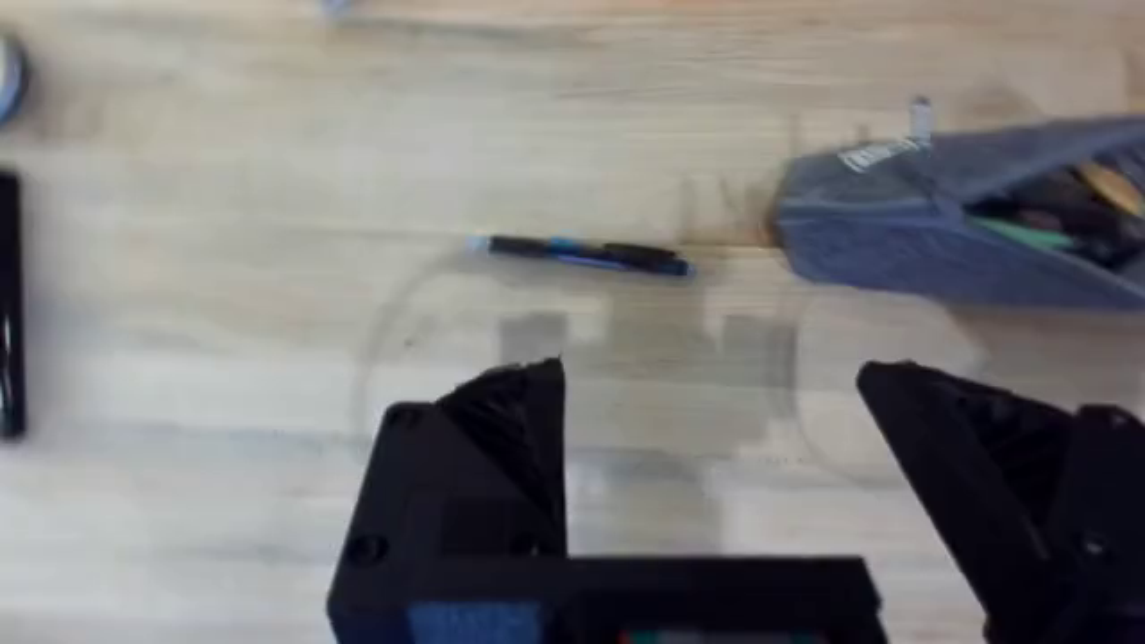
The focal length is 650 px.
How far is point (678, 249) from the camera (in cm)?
42.7
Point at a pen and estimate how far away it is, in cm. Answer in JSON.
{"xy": [602, 256], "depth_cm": 42.2}
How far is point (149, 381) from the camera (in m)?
0.43
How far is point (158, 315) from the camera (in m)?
0.43
